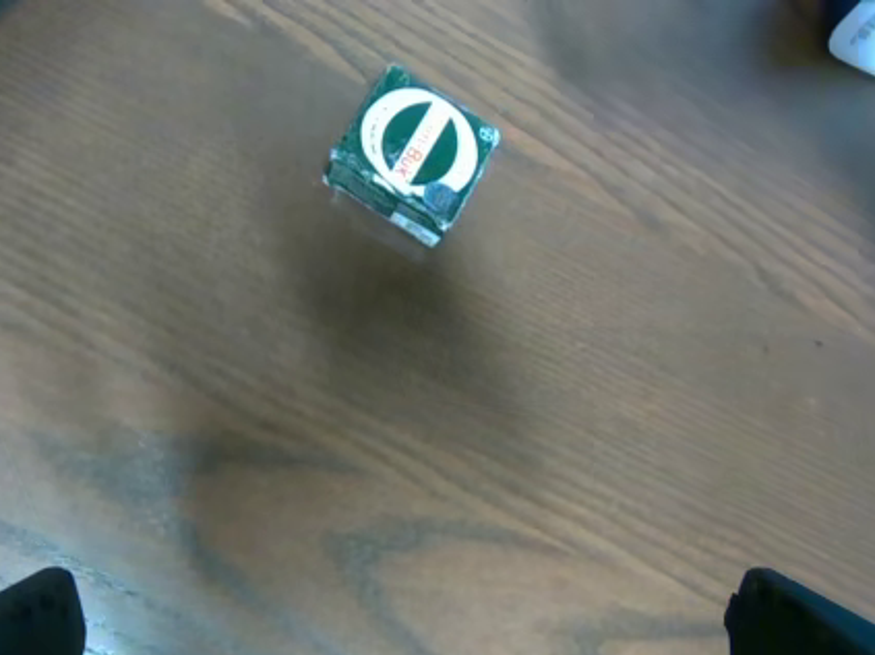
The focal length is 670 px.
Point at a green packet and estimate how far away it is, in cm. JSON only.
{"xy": [410, 153], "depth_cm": 30.1}
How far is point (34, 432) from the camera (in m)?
0.25
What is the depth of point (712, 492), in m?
0.33
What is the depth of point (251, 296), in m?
0.29
